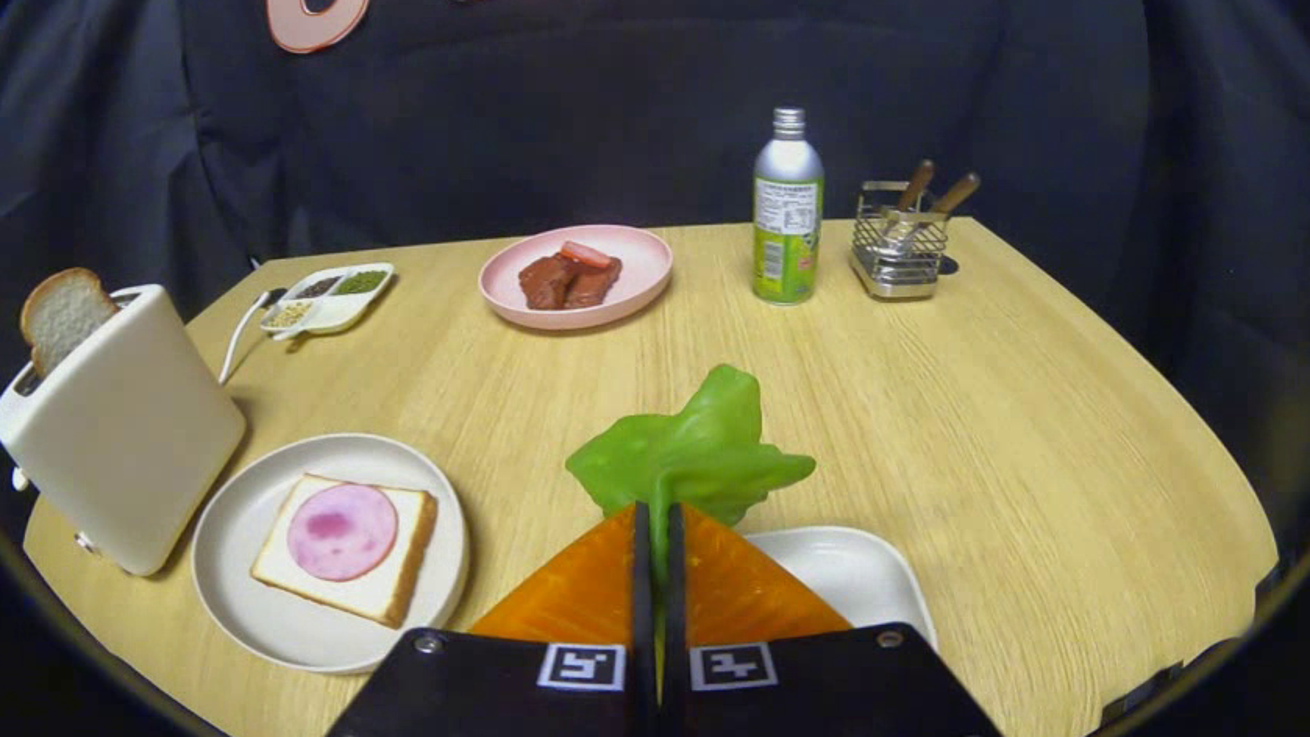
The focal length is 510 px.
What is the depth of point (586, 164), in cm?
74.2
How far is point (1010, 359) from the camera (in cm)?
37.8
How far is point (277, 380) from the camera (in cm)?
40.5
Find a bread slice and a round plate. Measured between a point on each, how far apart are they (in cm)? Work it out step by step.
Bread slice: pixel (373, 594), depth ≈ 18.8 cm
Round plate: pixel (644, 253), depth ≈ 59.5 cm
Difference across the image ≈ 26.6 cm
Depth difference = 59.5 - 18.8 = 40.7 cm
Straight-line distance = √(difference across the image² + depth difference²) = √(26.6² + 40.7²) = 48.6 cm
